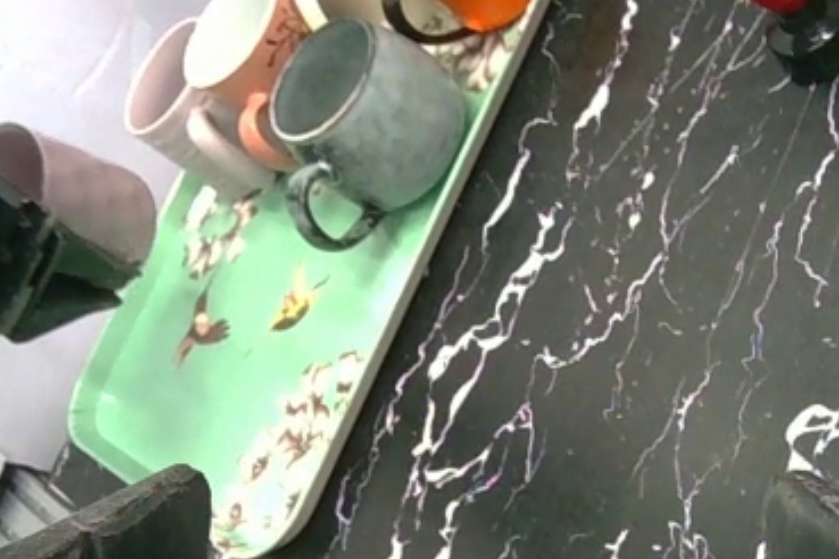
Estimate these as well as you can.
<question>If image x increased to the left instead, would the x of the red-knobbed black peg at (817, 32) minus the x of the mug at (367, 103) be negative or positive?</question>
<answer>Negative</answer>
<question>Pushing the mug at (367, 103) over toward the red-knobbed black peg at (817, 32): right or left, camera view?</question>
<answer>Right</answer>
